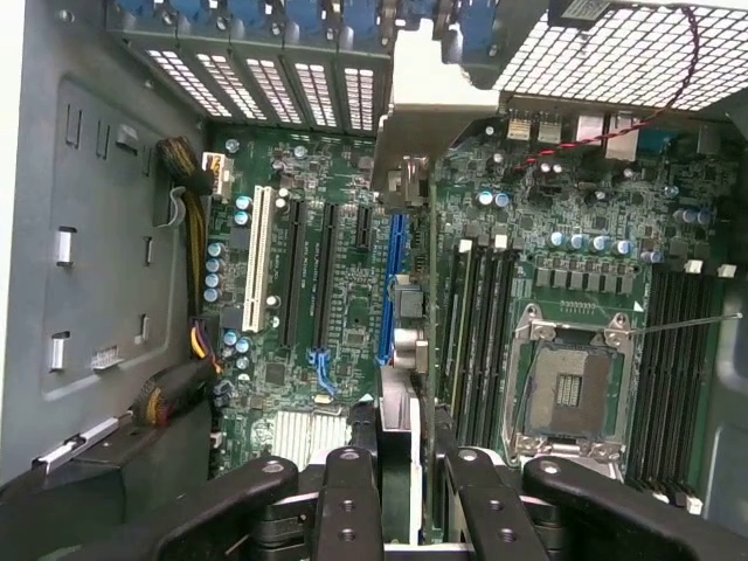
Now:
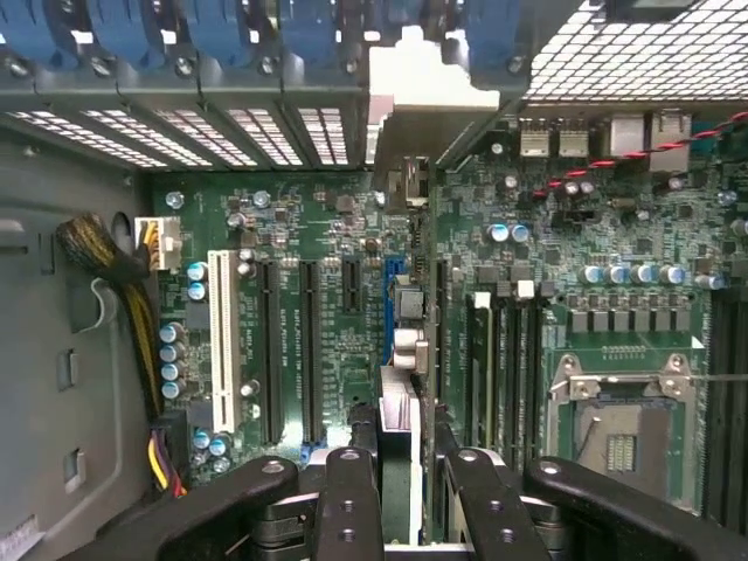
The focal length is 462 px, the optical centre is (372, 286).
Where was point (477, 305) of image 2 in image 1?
[461, 250]
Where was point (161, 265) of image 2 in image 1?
[219, 191]
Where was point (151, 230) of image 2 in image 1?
[214, 163]
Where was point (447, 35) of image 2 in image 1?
[449, 27]
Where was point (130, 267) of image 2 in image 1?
[204, 179]
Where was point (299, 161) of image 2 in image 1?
[334, 123]
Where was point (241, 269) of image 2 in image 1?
[278, 203]
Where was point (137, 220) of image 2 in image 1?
[205, 154]
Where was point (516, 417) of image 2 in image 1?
[484, 350]
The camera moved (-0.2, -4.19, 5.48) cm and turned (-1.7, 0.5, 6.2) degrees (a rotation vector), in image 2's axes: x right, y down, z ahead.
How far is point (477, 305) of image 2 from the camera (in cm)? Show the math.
Match in image 1: (461, 250)
Lens distortion: small
With the camera's turn undone = (461, 250) rotated by (1.7, -0.5, -6.2) degrees = (452, 227)
Shift in y = 227 - 305 = -78 px
Pixels from centre = 227 - 286 = -59 px
Depth = (focal length · move down - pixels from centre · move ahead) / shift = (462 · (-4.19) - (-59) · 5.48) / (-78) = (-1935.78 - (-323.32)) / (-78) = -1612.46 / (-78) = 20.7 cm
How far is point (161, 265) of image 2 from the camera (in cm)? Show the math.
Match in image 1: (219, 191)
Lens distortion: small
With the camera's turn undone = (219, 191) rotated by (1.7, -0.5, -6.2) degrees = (203, 194)
Shift in y = 194 - 265 = -71 px
Pixels from centre = 194 - 286 = -92 px
Depth = (focal length · move down - pixels from centre · move ahead) / shift = (462 · (-4.19) - (-92) · 5.48) / (-71) = (-1935.78 - (-504.16)) / (-71) = -1431.62 / (-71) = 20.2 cm
